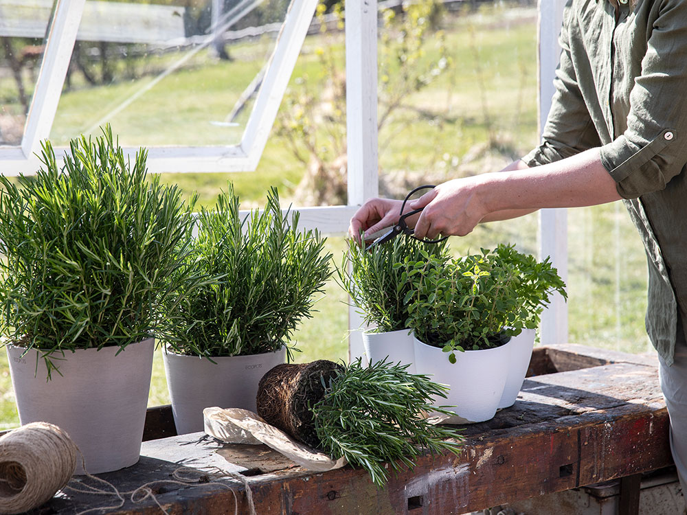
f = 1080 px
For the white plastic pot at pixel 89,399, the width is 0.20 m.
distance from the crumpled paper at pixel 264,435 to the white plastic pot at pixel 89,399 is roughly 0.25 m
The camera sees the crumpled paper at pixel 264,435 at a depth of 1.54 m.
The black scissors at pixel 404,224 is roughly 0.08 m across.
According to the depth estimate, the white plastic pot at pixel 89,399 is 1.48 m from the camera.
